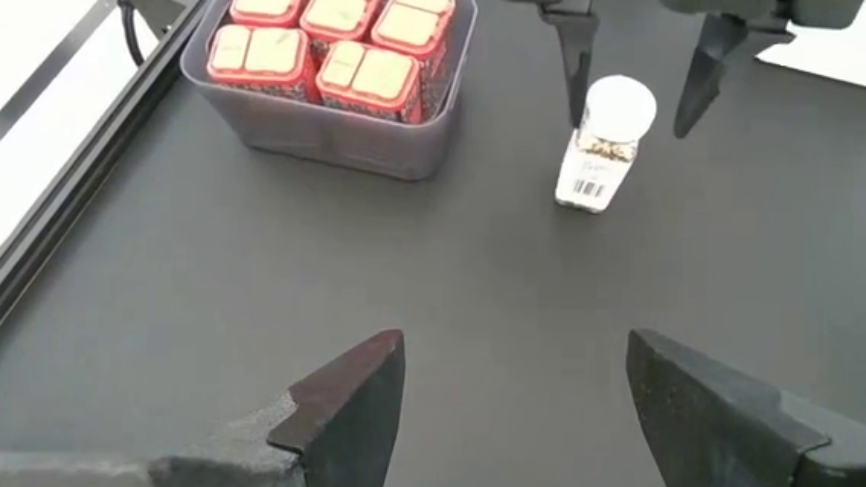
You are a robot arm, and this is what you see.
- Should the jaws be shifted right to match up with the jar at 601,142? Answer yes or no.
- Yes.
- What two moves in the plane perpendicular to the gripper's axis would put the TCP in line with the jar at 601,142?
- 7.5 cm right, 2.5 cm up.
